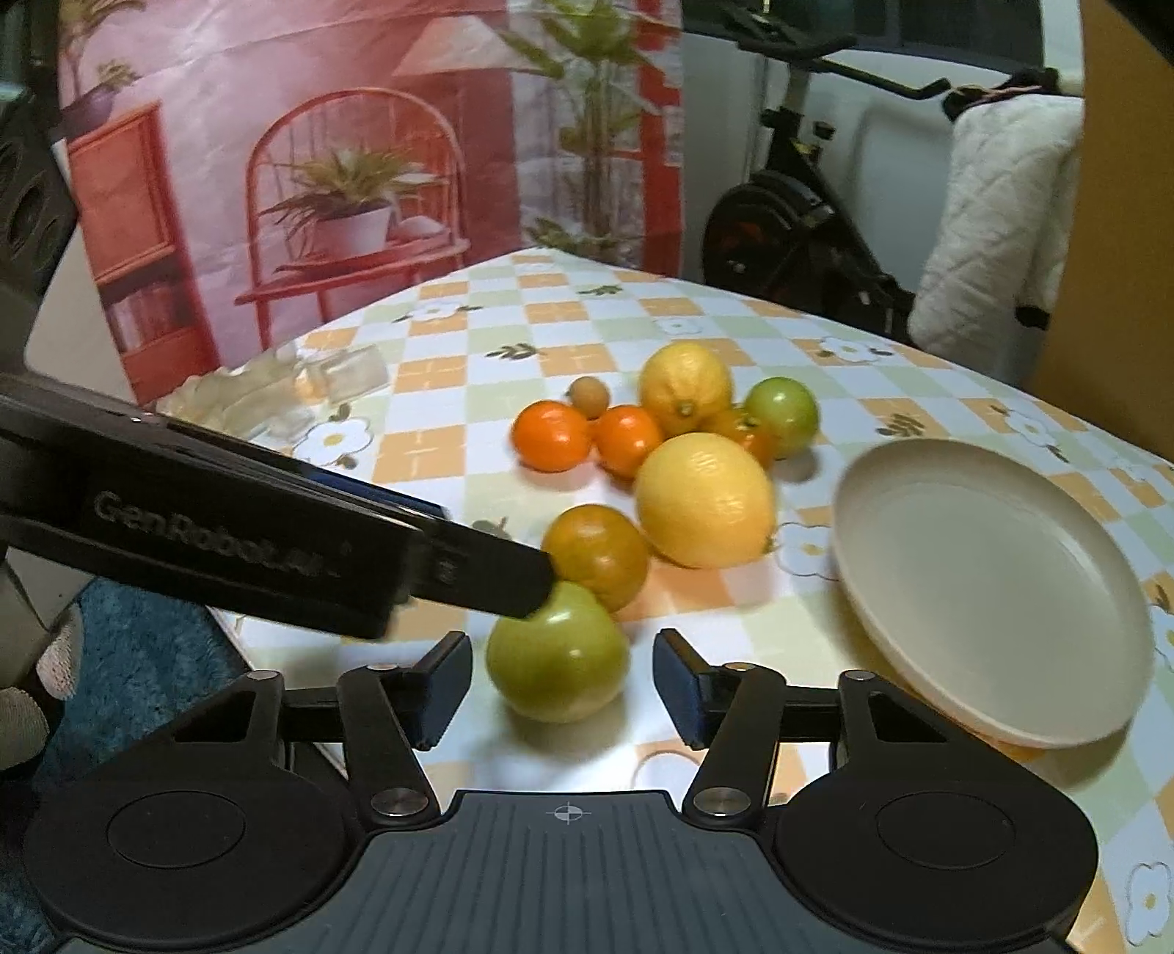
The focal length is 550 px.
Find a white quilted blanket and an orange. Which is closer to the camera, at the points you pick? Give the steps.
White quilted blanket: at (1000, 253), depth ≈ 52.7 cm
Orange: at (548, 435), depth ≈ 28.0 cm
Depths: 28.0 < 52.7
Answer: orange
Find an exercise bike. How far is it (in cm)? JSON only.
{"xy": [780, 240], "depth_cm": 112.0}
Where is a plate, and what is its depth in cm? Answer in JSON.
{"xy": [992, 591], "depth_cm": 20.5}
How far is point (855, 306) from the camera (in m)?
1.031
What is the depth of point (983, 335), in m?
0.622
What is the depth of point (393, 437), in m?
0.337
